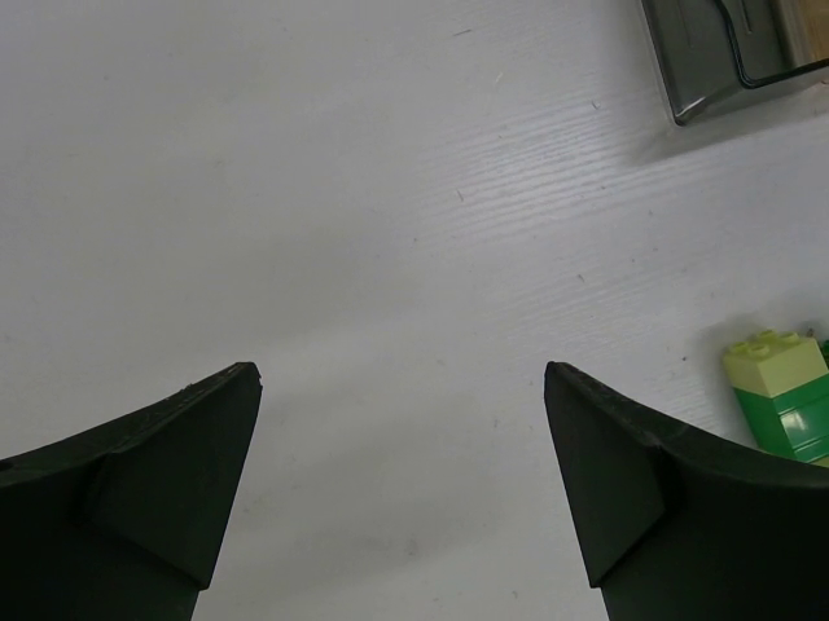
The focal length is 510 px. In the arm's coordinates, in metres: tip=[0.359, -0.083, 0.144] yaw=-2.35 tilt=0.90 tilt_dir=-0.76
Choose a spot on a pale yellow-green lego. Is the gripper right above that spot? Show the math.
Pale yellow-green lego: pixel (770, 365)
Going straight down, the gripper lands at: (412, 348)
Gap right in the image ≈ 0.177 m
Gap up in the image ≈ -0.007 m
Image right, in the arm's axes = (cos(yaw), sin(yaw)) = (cos(-2.35), sin(-2.35)) = (-0.703, -0.711)
Image up, in the arm's axes = (-sin(yaw), cos(yaw)) = (0.711, -0.703)
Move = gap right * image right + gap up * image up = 0.177 * (-0.703, -0.711) + (-0.007) * (0.711, -0.703) = (-0.129, -0.121) m
Target = tip + move = (0.359, -0.083) + (-0.129, -0.121) = (0.230, -0.204) m
Length of the move = sqrt((-0.129)^2 + (-0.121)^2) = 0.177 m
Lined up (within 0.02 m)? 0.177 >= 0.02, so no
